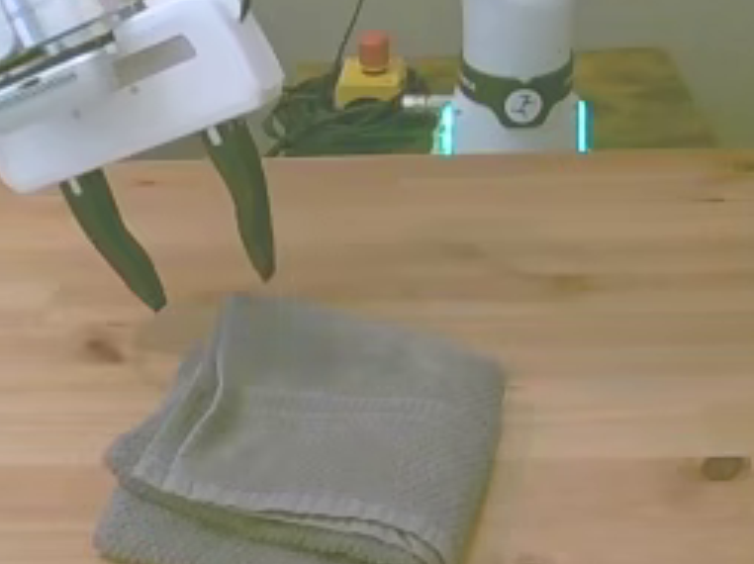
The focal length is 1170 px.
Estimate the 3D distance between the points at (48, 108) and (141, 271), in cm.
11.7
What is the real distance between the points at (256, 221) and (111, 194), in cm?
10.1
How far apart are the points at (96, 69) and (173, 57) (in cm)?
5.2
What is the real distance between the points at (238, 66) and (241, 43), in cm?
1.3
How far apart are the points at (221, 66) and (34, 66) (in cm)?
12.0
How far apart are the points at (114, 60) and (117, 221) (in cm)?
10.9
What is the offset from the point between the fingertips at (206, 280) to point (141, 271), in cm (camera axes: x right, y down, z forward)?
-4.2, -0.5, 0.9
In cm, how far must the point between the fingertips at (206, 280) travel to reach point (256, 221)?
5.9
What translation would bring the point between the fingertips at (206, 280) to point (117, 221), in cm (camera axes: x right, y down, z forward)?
-5.6, -3.7, 0.1
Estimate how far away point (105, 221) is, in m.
0.73
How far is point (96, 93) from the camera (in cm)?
68.3
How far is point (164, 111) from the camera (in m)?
0.67
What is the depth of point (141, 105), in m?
0.68
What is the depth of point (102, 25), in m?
0.66
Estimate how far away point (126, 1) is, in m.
0.66
